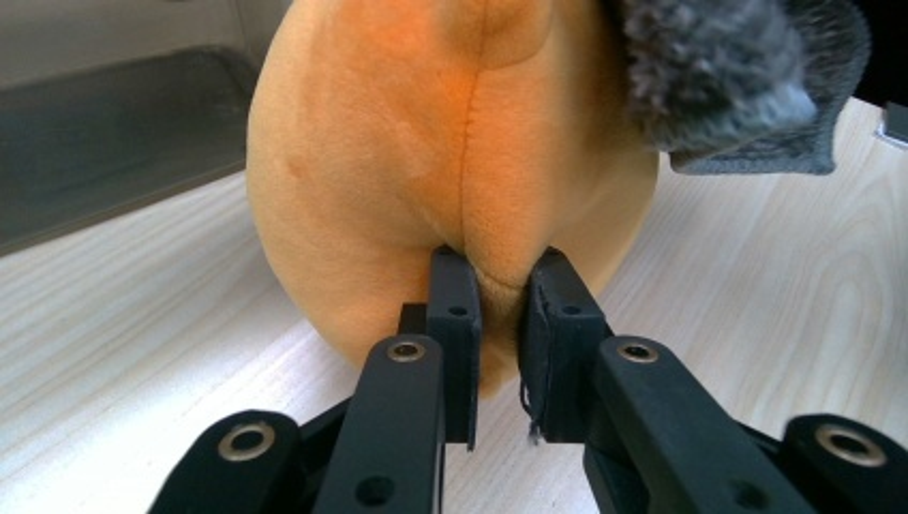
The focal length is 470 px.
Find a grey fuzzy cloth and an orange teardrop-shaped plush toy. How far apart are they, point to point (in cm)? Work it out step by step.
Grey fuzzy cloth: at (748, 65), depth ≈ 8.9 cm
Orange teardrop-shaped plush toy: at (442, 131), depth ≈ 10.1 cm
Difference across the image ≈ 6.0 cm
Depth difference = 10.1 - 8.9 = 1.2 cm
Distance = √(difference across the image² + depth difference²) = √(6.0² + 1.2²) = 6.1 cm
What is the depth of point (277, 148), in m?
0.10
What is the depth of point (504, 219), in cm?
8.8
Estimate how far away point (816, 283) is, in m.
0.22
